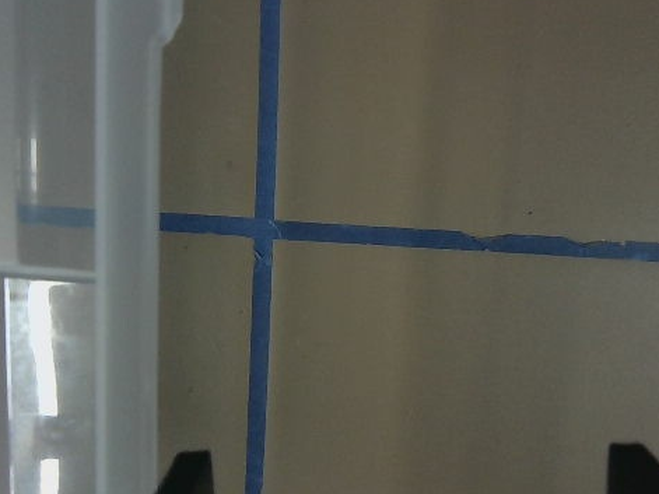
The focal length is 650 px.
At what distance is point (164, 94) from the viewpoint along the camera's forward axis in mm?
331

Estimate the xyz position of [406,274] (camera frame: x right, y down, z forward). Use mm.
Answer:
(40, 15, 341)

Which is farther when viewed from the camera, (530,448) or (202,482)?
(530,448)

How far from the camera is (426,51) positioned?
0.319 metres

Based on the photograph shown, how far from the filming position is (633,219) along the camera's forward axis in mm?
328

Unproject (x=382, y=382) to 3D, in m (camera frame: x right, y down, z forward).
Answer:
(0.029, 0.073, 0.353)

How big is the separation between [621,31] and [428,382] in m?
0.205

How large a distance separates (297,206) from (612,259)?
6.54 inches

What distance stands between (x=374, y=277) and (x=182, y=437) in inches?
5.47

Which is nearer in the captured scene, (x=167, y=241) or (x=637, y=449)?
(x=637, y=449)

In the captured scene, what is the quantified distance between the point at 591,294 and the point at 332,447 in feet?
0.532

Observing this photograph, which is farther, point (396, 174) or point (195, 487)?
point (396, 174)

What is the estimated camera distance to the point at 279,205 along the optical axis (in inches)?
13.32

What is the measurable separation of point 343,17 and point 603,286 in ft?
0.631

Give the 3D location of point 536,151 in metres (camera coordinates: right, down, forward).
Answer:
(0.105, -0.048, 0.325)

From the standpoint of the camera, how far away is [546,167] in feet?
1.070

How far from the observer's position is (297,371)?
13.97 inches

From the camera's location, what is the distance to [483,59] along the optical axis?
318mm

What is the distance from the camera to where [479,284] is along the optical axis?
340 mm

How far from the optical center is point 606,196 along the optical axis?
327 mm

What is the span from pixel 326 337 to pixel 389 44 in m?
0.156
